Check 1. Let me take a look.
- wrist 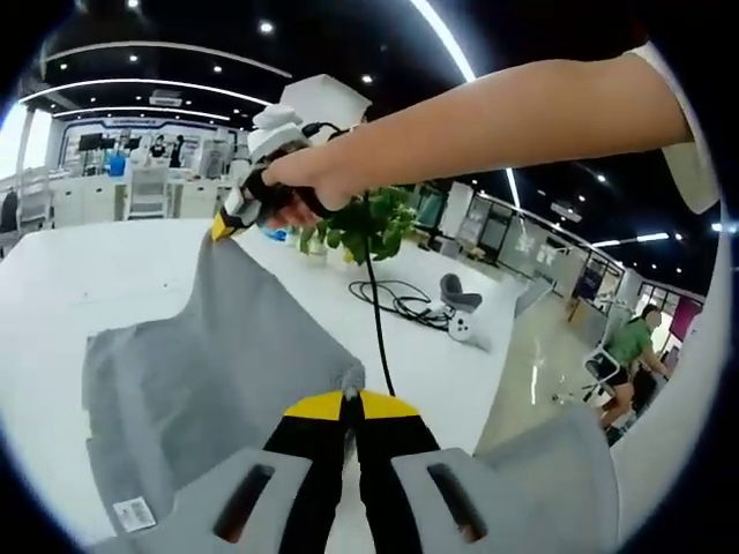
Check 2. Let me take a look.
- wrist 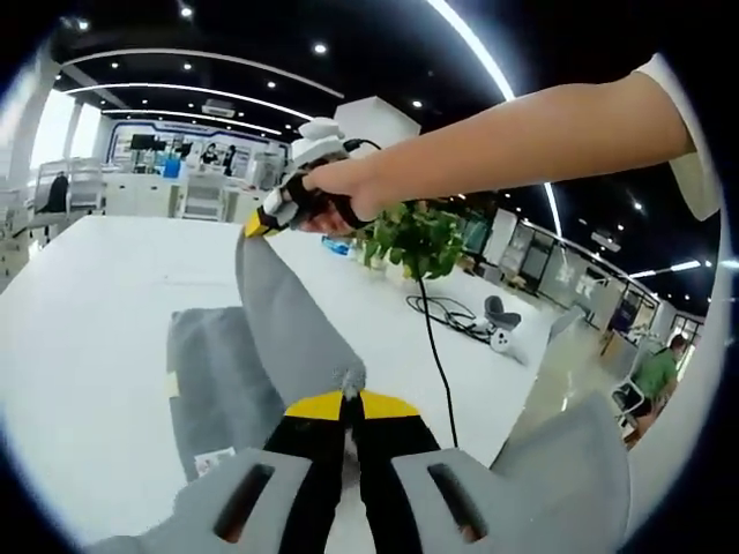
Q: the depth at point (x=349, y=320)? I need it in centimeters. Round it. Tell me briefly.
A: The depth is 53 centimetres.
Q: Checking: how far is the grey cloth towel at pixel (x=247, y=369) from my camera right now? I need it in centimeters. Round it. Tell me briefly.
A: About 29 centimetres from the camera.
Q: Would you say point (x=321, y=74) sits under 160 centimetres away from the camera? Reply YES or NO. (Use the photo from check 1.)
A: NO.
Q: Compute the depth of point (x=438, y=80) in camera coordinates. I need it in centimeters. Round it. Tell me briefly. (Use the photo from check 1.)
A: The depth is 238 centimetres.
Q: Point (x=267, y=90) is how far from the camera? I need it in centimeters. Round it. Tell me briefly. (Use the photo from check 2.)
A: Maybe 366 centimetres.
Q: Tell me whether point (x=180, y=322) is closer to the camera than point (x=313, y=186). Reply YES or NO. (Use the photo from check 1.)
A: NO.
